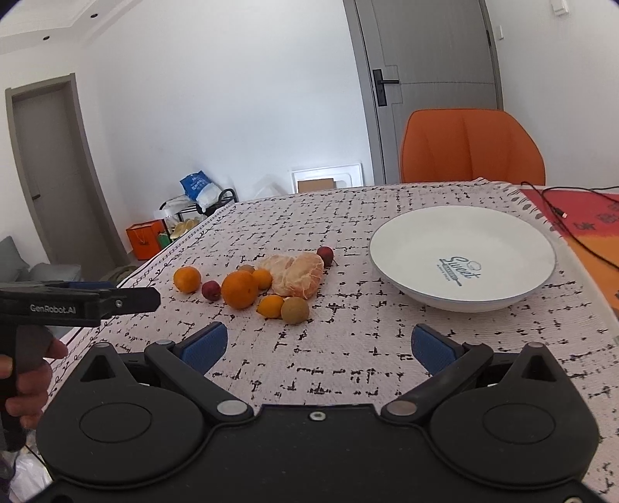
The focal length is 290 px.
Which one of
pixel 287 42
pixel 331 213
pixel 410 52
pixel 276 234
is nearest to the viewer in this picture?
pixel 276 234

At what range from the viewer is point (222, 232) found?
0.536 m

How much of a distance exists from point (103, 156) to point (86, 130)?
330 mm

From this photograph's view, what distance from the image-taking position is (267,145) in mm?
1826

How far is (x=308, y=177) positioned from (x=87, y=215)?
2.068m

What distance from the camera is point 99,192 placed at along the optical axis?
2.087 meters

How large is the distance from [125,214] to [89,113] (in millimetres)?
1098

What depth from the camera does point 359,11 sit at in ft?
4.091

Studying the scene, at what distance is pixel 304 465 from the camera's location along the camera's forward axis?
0.134ft

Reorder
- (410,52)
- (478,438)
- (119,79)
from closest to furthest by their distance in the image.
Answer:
1. (478,438)
2. (410,52)
3. (119,79)

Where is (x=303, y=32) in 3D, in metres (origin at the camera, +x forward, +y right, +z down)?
(1.391, -0.090, -1.374)

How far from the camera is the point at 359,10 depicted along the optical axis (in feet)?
4.077

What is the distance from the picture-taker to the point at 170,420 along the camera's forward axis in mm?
47

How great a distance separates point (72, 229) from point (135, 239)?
66.1cm

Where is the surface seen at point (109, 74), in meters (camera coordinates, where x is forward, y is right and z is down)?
(1.655, -1.836, -1.600)

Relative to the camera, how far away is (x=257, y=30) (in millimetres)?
1421

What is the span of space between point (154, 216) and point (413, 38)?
2453 millimetres

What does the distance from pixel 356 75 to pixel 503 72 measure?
909 mm

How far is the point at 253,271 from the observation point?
1.109 feet

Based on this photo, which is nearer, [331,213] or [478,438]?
[478,438]

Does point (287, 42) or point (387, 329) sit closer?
point (387, 329)

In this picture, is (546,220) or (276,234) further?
(276,234)

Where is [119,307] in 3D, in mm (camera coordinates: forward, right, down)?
(163, -136, 36)
